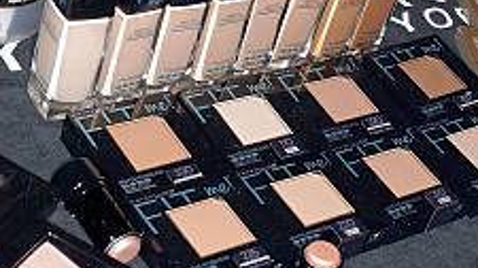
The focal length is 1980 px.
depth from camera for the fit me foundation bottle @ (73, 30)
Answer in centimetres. 112.1
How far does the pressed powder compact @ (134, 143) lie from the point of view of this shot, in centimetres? 114.8
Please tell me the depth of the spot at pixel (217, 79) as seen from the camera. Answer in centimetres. 121.2
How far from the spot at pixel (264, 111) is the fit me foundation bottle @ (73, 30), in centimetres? 13.9
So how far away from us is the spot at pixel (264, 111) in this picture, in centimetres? 120.7
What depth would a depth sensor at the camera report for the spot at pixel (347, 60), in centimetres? 127.2
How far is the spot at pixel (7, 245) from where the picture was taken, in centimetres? 105.4
